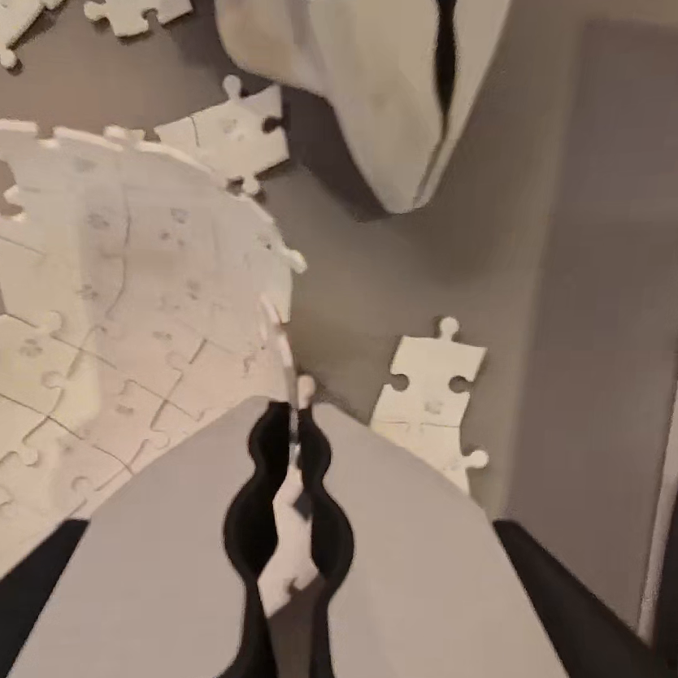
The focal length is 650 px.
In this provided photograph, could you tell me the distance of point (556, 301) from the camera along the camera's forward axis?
219 mm

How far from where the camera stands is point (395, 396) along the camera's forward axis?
210 millimetres

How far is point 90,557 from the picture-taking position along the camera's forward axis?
81mm

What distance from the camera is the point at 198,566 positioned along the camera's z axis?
81 mm

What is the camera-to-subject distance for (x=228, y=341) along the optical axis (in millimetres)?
170

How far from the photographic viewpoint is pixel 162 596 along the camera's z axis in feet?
0.25

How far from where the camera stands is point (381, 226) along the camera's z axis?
0.734ft
